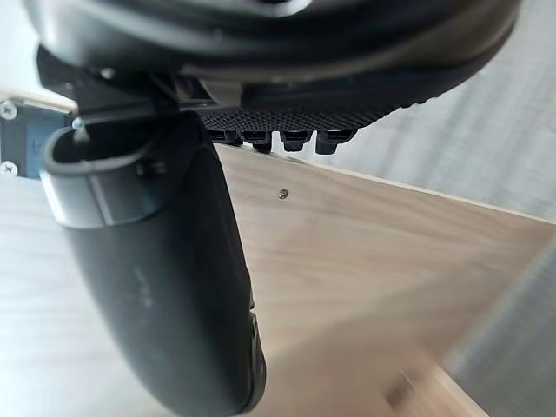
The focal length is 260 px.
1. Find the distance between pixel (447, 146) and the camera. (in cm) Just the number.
70.2
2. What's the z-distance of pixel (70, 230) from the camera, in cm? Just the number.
4.5
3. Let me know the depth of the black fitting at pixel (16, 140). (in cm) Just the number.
18.6
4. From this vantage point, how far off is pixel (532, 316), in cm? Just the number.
50.6
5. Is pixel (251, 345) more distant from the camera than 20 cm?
no
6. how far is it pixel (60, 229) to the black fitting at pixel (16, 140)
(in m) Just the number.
0.072
